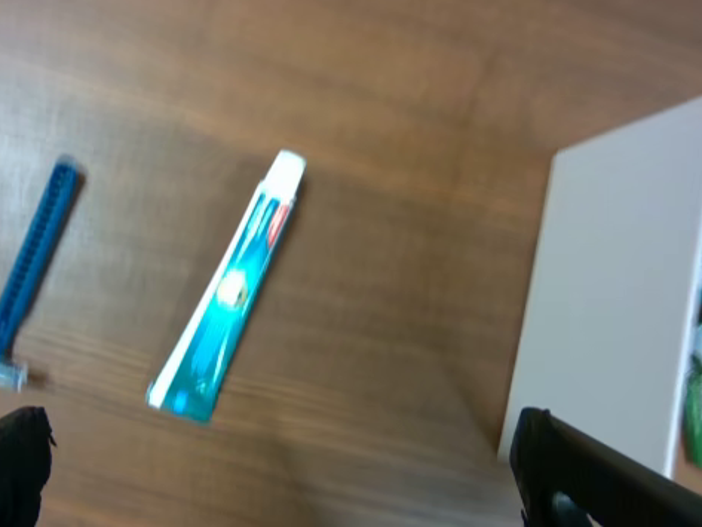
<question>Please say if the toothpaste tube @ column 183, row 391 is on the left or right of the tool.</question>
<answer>left</answer>
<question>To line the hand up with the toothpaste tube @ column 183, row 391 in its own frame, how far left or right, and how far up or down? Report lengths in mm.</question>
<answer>51 to the left; 97 down</answer>
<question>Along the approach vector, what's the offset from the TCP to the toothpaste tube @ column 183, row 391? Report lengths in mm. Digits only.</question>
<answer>122</answer>
